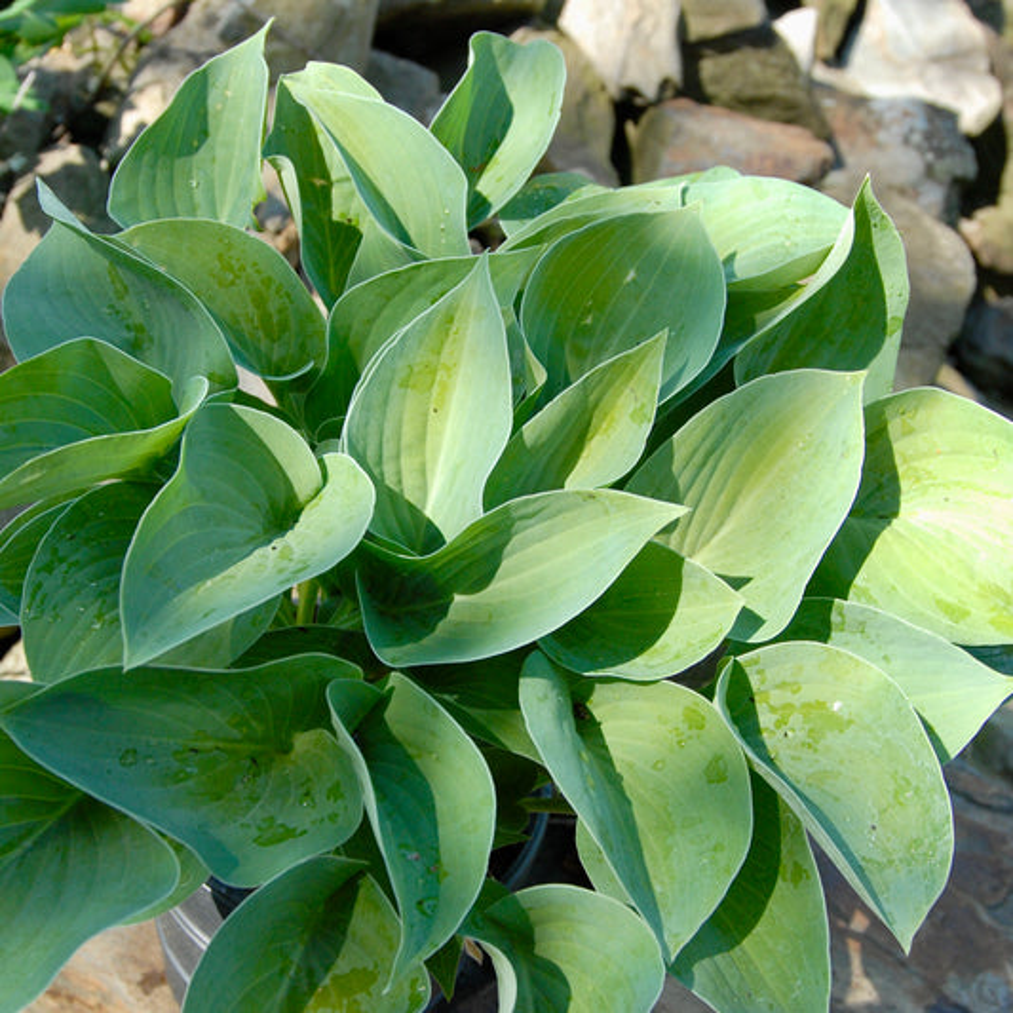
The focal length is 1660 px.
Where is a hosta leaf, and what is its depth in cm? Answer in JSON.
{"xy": [504, 574], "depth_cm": 64.7}
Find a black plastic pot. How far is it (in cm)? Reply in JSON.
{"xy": [225, 898], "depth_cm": 75.7}
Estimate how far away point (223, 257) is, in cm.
71.3
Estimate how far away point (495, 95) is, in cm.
80.5
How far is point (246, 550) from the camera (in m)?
0.627
